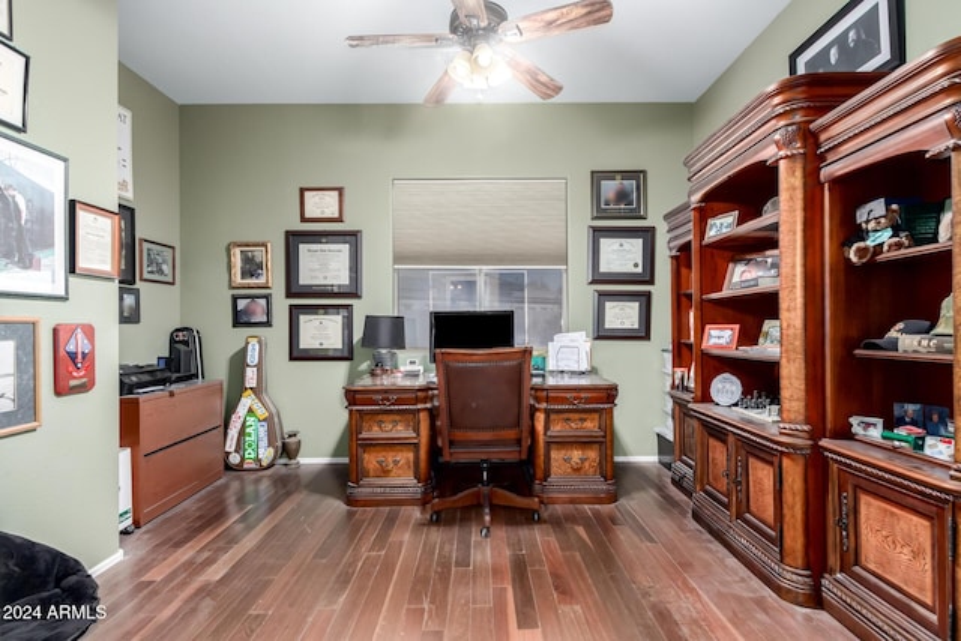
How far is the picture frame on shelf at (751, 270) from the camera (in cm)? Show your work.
Edges: (726, 273), (779, 267)
Real size: about 28.7 cm
Size in pixels = sqrt((779 - 726)^2 + (273 - 267)^2) = 53 px
Focal length: about 450 px
Depth = focal length * real size / size in pixels = 450 * 28.7 / 53 = 243.7 cm
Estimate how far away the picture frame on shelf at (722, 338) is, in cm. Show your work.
Edges: (702, 337), (738, 337)
Real size: about 20.7 cm
Size in pixels = 738 - 702 = 36 px
Depth = focal length * real size / size in pixels = 450 * 20.7 / 36 = 258.8 cm
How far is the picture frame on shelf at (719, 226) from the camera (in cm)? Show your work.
Edges: (705, 238), (738, 210)
Real size: about 24.8 cm
Size in pixels = sqrt((738 - 705)^2 + (238 - 210)^2) = 43 px
Depth = focal length * real size / size in pixels = 450 * 24.8 / 43 = 259.5 cm
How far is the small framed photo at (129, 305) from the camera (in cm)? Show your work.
Edges: (129, 286), (129, 324)
Real size: about 27.2 cm
Size in pixels = 324 - 286 = 38 px
Depth = focal length * real size / size in pixels = 450 * 27.2 / 38 = 322.1 cm
